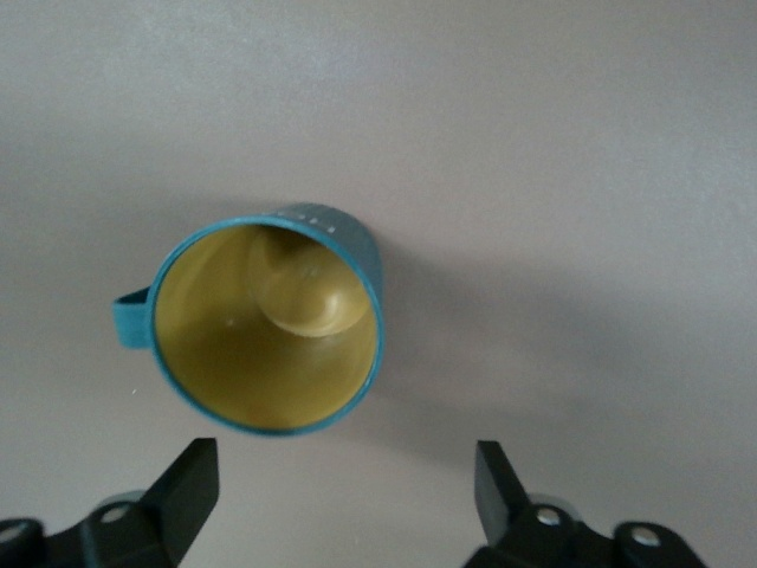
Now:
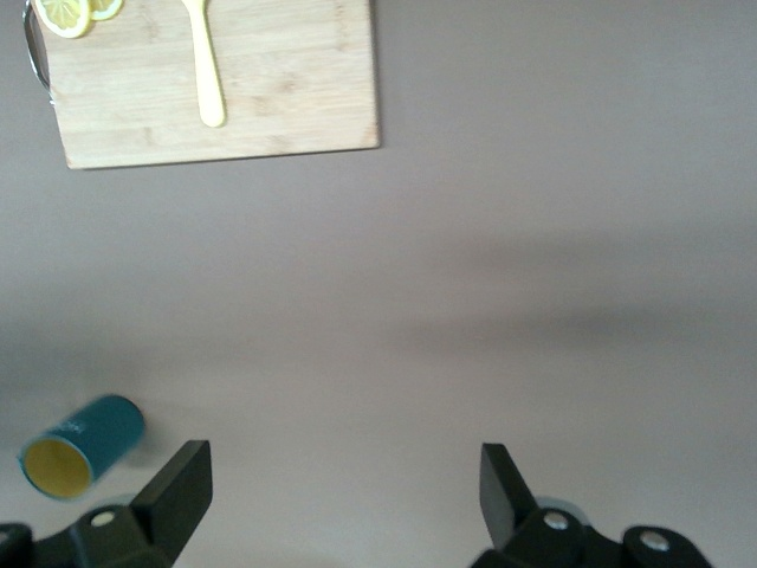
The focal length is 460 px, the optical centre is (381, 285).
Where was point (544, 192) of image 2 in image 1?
[296, 178]
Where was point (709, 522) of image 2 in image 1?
out of view
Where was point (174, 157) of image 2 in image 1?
out of view
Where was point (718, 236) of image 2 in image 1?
[552, 357]
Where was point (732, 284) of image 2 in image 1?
[547, 438]
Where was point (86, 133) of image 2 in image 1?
out of view
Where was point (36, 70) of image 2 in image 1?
out of view
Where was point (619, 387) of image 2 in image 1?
[334, 536]
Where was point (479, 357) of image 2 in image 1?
[122, 422]
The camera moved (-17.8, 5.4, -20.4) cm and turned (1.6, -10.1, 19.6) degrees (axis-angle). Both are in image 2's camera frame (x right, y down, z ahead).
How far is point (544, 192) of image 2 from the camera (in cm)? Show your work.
In image 1: (296, 178)
Lens distortion: small
Without the rotation = (296, 178) rotated by (-1.6, 10.1, -19.6) degrees = (349, 214)
Shift in x = 349 - 544 = -195 px
Pixels from centre = 349 - 381 = -32 px
Depth = (focal length * move right - pixels from centre * move ahead) / shift = (460 * (-17.8) - (-32) * (-20.4)) / (-195) = (-8188 - 652.8) / (-195) = -8840.8 / (-195) = 45.3 cm
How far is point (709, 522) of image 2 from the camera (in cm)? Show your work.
In image 1: out of view, so can't triangulate
Estimated depth: about 51.7 cm
